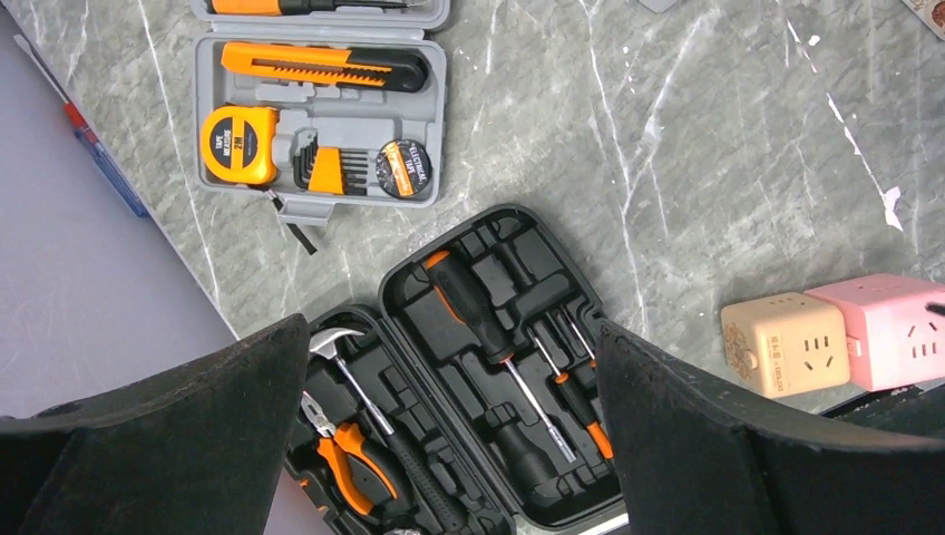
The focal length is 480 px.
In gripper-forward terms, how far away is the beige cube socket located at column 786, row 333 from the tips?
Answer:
The beige cube socket located at column 786, row 333: 3.5 in.
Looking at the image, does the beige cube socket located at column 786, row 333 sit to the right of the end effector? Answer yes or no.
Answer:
yes
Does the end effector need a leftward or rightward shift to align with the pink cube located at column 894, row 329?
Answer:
Right, no doubt.
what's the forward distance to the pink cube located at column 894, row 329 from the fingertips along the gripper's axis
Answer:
Still 3.3 in.
